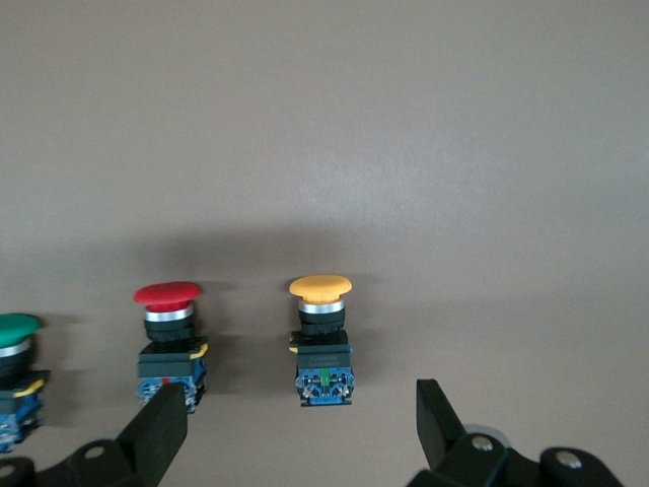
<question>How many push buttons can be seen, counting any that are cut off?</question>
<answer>Three</answer>
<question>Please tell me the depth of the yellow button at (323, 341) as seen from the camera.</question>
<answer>Its depth is about 24.8 cm.</answer>
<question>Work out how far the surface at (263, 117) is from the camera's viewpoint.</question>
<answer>25.9 cm or so.</answer>
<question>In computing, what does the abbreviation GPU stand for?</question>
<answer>Graphics processing unit</answer>
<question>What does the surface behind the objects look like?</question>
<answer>A plain grey surface</answer>
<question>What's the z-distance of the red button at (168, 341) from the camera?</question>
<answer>Approximately 24.8 cm.</answer>
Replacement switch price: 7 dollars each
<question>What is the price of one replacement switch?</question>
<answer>7 dollars</answer>
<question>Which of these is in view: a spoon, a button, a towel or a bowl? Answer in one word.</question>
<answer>Button</answer>
